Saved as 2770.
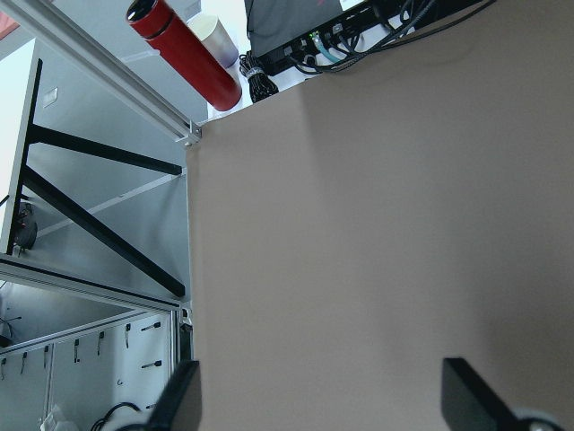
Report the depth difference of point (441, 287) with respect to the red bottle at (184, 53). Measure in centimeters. roughly -19.2 cm
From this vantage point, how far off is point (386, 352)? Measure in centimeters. roughly 44.6 cm
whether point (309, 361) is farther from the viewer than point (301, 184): no
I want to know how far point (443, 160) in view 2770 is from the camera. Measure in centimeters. roughly 49.8 cm
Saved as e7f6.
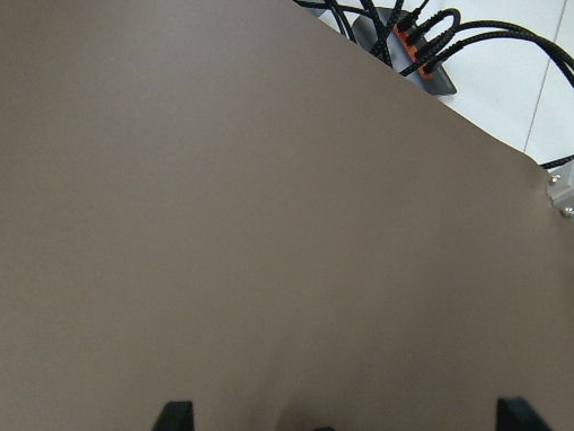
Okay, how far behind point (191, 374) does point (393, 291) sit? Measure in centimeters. roughly 5.9 cm
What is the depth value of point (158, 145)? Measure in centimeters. roughly 29.1 cm
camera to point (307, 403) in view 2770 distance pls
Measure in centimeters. roughly 46.2 cm
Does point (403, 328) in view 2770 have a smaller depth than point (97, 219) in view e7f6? no
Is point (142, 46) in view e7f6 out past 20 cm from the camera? yes
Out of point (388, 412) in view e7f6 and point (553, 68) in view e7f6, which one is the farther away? point (553, 68) in view e7f6
